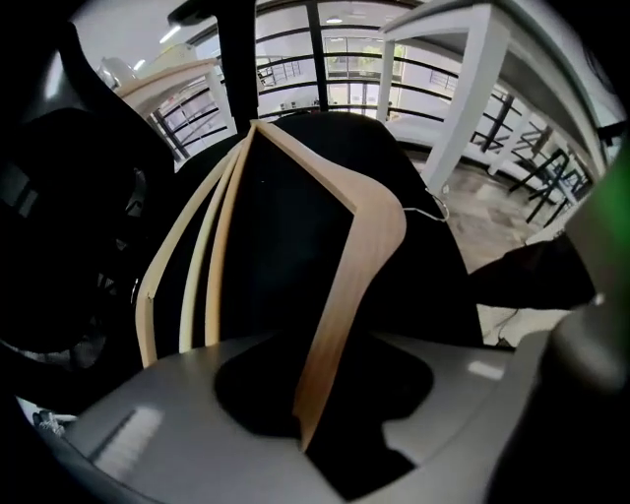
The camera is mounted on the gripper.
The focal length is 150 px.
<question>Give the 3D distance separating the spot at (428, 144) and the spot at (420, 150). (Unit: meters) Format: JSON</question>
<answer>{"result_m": 0.074}</answer>
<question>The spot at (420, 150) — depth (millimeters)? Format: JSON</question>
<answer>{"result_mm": 837}</answer>
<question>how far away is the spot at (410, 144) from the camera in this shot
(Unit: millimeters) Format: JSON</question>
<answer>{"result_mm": 830}</answer>
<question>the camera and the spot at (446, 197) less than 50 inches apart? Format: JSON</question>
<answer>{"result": true}</answer>
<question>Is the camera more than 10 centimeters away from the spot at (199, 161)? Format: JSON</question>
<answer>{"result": true}</answer>
